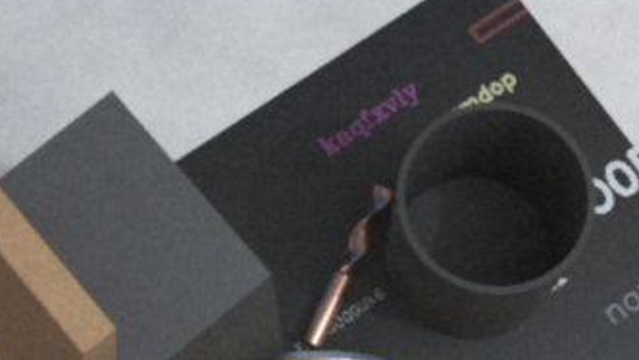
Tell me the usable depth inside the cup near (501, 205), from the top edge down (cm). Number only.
10.6
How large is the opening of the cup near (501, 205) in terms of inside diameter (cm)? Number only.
8.1
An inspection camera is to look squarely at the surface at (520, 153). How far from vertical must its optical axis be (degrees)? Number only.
90
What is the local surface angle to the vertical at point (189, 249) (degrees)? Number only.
90
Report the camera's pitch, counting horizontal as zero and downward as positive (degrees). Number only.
74
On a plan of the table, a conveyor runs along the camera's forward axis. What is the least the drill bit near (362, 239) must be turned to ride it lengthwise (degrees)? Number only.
26
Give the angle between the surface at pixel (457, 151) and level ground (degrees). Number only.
90
